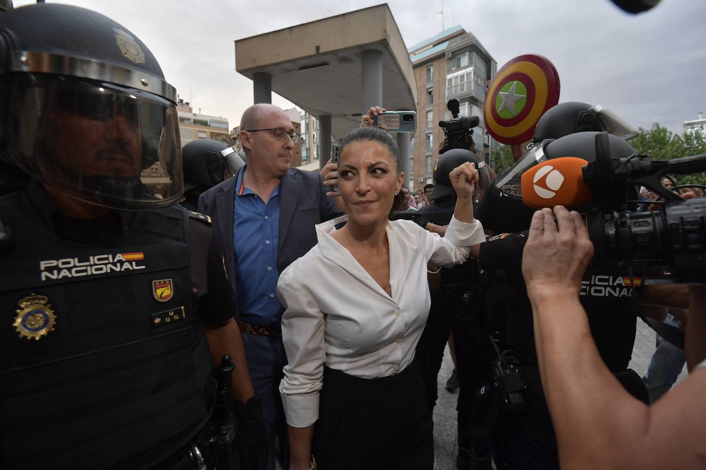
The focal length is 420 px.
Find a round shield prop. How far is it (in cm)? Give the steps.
Pixel: (520, 98)
Edge pixels: (496, 139), (544, 57)
Span in pixels = sqrt((544 - 496)^2 + (139 - 57)^2) = 95 px
Actual span: about 40.0 cm
Depth = focal length * actual span / span in pixels = 420 * 40.0 / 95 = 176.8 cm
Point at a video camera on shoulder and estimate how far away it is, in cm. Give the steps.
Pixel: (458, 128)
Edge pixels: (457, 148), (458, 100)
Span in pixels = sqrt((458 - 457)^2 + (148 - 100)^2) = 48 px
Actual span: about 23.4 cm
Depth = focal length * actual span / span in pixels = 420 * 23.4 / 48 = 204.8 cm
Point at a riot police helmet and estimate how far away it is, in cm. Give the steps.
Pixel: (580, 121)
Edge pixels: (538, 121), (637, 130)
Span in pixels = sqrt((637 - 538)^2 + (130 - 121)^2) = 99 px
Actual span: about 32.2 cm
Depth = focal length * actual span / span in pixels = 420 * 32.2 / 99 = 136.6 cm
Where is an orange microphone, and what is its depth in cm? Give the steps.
Pixel: (556, 184)
Edge pixels: (522, 190), (582, 179)
Span in pixels = sqrt((582 - 522)^2 + (190 - 179)^2) = 61 px
Actual span: about 11.1 cm
Depth = focal length * actual span / span in pixels = 420 * 11.1 / 61 = 76.4 cm
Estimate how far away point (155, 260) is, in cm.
83.5
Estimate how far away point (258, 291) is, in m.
1.320
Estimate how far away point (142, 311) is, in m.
0.802
